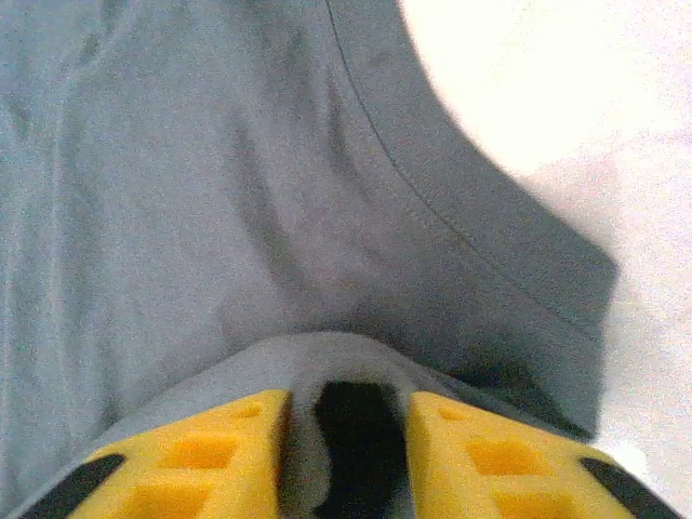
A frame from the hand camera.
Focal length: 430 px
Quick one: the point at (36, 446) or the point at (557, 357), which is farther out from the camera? The point at (36, 446), by depth.
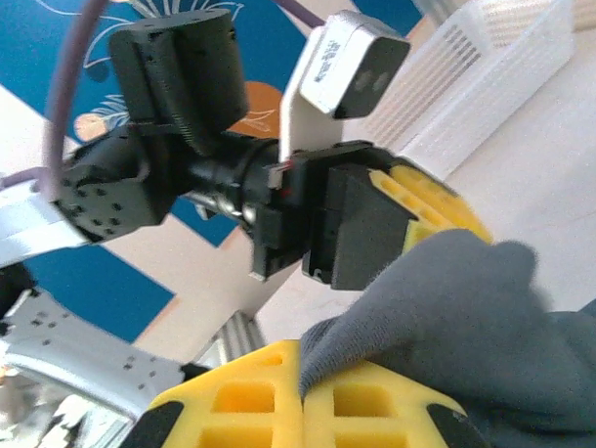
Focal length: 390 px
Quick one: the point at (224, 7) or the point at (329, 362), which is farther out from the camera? The point at (224, 7), by depth.
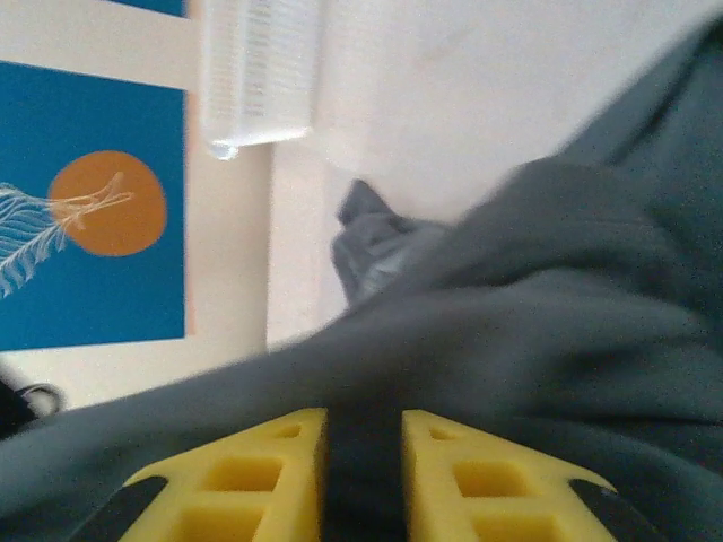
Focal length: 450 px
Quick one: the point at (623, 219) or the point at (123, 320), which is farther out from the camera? The point at (123, 320), by depth.
